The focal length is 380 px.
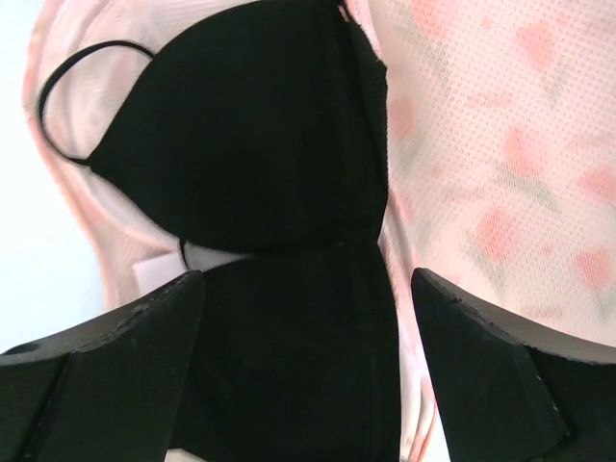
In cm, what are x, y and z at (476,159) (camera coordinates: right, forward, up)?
(8.3, 18.8, 3.8)

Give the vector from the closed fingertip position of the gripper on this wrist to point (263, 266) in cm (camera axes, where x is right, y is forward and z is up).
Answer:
(-2.3, 4.5, 0.1)

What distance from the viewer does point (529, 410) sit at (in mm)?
71

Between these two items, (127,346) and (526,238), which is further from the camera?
(526,238)

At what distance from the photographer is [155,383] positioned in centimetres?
10.3

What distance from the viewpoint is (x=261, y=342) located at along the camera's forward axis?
19.5 centimetres

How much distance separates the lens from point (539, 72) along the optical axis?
7.11 inches

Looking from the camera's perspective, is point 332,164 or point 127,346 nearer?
point 127,346

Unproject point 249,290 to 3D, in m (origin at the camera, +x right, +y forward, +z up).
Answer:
(-0.032, 0.195, -0.029)

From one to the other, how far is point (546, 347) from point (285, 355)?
5.54 inches

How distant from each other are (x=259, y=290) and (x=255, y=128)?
81 mm

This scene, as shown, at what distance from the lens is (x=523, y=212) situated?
0.633ft

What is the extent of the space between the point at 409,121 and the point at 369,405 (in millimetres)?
144

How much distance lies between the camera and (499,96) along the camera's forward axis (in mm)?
183

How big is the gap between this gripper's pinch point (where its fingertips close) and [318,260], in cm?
3.7

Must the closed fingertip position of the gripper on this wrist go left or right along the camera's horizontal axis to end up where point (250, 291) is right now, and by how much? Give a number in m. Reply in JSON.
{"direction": "left", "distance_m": 0.030}

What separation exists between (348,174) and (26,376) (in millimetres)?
145

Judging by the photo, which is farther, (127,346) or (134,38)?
(134,38)

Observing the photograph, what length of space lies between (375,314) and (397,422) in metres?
0.060

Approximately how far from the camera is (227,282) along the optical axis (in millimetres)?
198

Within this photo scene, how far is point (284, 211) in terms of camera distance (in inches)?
7.25

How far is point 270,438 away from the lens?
20.1 cm

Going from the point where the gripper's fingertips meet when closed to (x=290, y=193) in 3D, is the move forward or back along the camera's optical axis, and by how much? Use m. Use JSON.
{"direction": "forward", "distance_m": 0.033}

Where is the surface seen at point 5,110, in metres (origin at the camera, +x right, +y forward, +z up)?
(-0.181, 0.221, 0.073)

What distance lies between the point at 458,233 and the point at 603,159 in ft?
0.257
